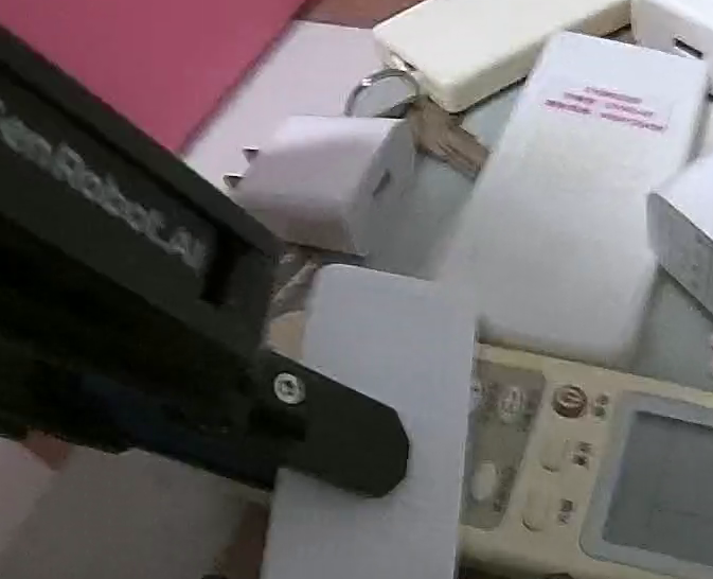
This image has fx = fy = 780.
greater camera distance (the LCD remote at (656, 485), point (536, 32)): point (536, 32)
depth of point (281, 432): 12 cm
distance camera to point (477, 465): 17 cm
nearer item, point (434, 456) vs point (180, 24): point (434, 456)
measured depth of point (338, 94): 28 cm
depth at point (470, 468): 17 cm
